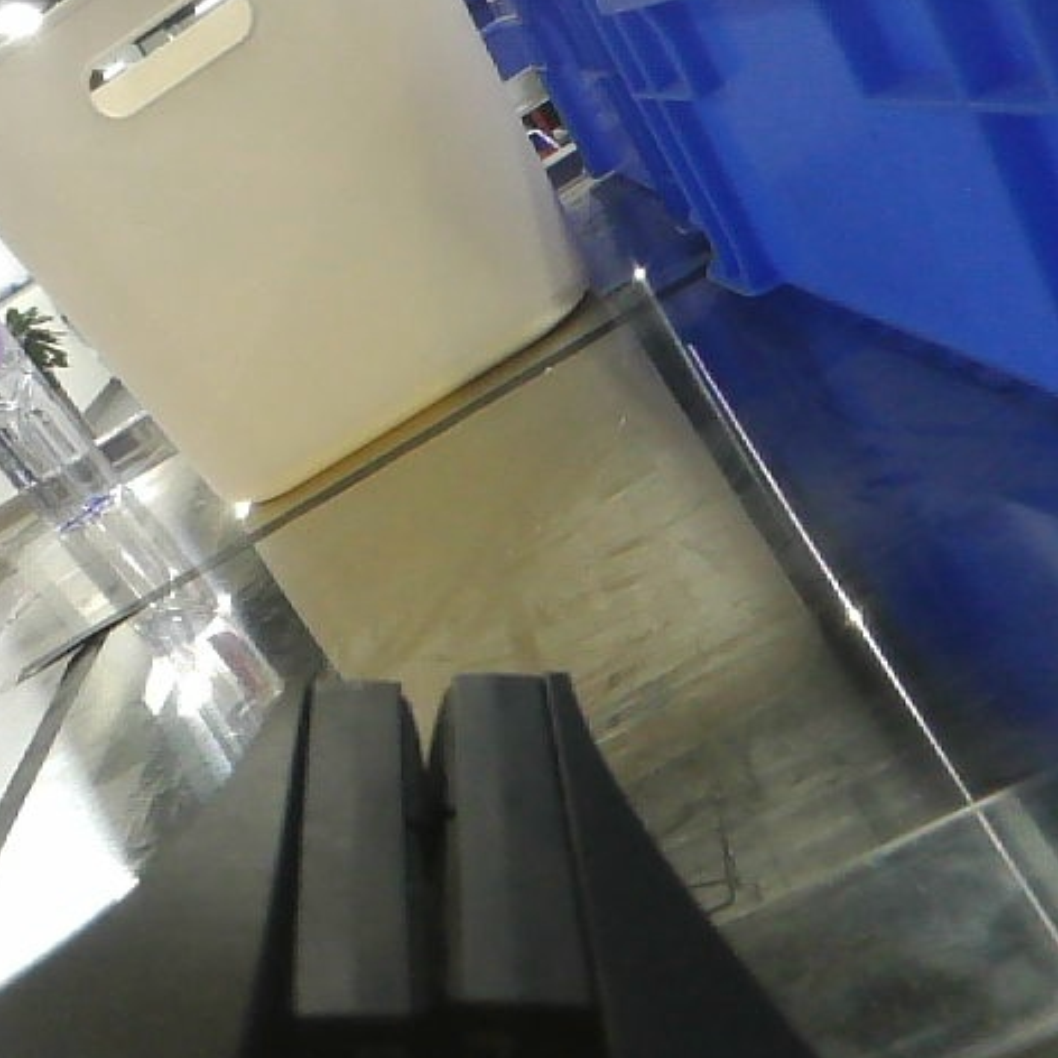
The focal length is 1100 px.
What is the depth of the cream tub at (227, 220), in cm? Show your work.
Real size ≈ 22.5 cm
Opposite edges: (74, 326), (484, 43)
Apparent size = √((484 − 74)² + (326 − 43)²) = 498 px
Depth = focal length × real size ÷ apparent size = 1100 × 22.5 ÷ 498 = 49.7 cm
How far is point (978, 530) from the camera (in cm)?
24.2
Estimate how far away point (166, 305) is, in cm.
50.7
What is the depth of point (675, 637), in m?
0.268
